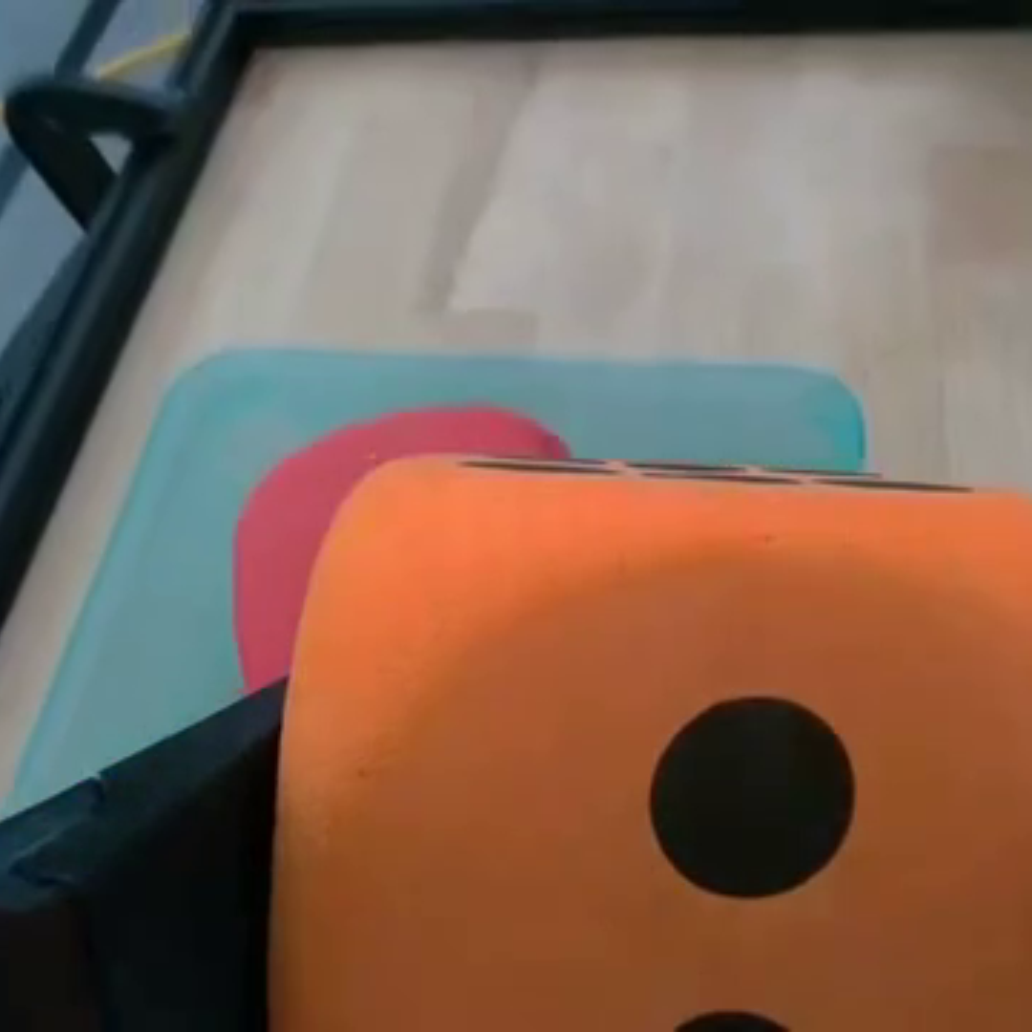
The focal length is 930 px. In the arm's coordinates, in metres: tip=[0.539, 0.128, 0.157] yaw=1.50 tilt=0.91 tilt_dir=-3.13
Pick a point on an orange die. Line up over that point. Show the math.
Orange die: at (723, 660)
Spot straight below the gripper: (698, 687)
Gap right in the picture: about 0.003 m
Gap up in the picture: about -0.012 m (measured in the arm's xy plane; from this camera angle, the point appears above the landing spot)
Picture right, in the arm's axes = (cos(yaw), sin(yaw)) = (cos(1.50), sin(1.50)) = (0.071, 0.997)
Picture up, in the arm's axes = (-sin(yaw), cos(yaw)) = (-0.997, 0.071)
Move = gap right * picture right + gap up * picture up = 0.003 * (0.071, 0.997) + (-0.012) * (-0.997, 0.071) = (0.012, 0.002) m
Goal = tip + move = (0.539, 0.128) + (0.012, 0.002) = (0.551, 0.130) m
Distance to move = sqrt(0.012^2 + 0.002^2) = 0.012 m
Lined up before moving (within 0.02 m)? 0.012 < 0.02, so yes
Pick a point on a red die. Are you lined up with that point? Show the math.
Red die: at (362, 503)
Spot straight below the gripper: (698, 687)
Gap right in the picture: about -0.029 m
Gap up in the picture: about 0.005 m
Picture right, in the arm's axes = (cos(yaw), sin(yaw)) = (cos(1.50), sin(1.50)) = (0.071, 0.997)
Picture up, in the arm's axes = (-sin(yaw), cos(yaw)) = (-0.997, 0.071)
Move = gap right * picture right + gap up * picture up = -0.029 * (0.071, 0.997) + 0.005 * (-0.997, 0.071) = (-0.007, -0.029) m
Goal = tip + move = (0.539, 0.128) + (-0.007, -0.029) = (0.532, 0.099) m
Distance to move = sqrt((-0.007)^2 + (-0.029)^2) = 0.030 m
Lined up (within 0.02 m)? 0.030 >= 0.02, so no
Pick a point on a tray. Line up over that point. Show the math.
Tray: at (546, 388)
Spot straight below the gripper: (698, 687)
Gap right in the picture: about -0.047 m
Gap up in the picture: about 0.160 m
Picture right, in the arm's axes = (cos(yaw), sin(yaw)) = (cos(1.50), sin(1.50)) = (0.071, 0.997)
Picture up, in the arm's axes = (-sin(yaw), cos(yaw)) = (-0.997, 0.071)
Move = gap right * picture right + gap up * picture up = -0.047 * (0.071, 0.997) + 0.160 * (-0.997, 0.071) = (-0.163, -0.035) m
Goal = tip + move = (0.539, 0.128) + (-0.163, -0.035) = (0.376, 0.093) m
Distance to move = sqrt((-0.163)^2 + (-0.035)^2) = 0.167 m
Lined up before moving (within 0.02 m)? 0.167 >= 0.02, so no
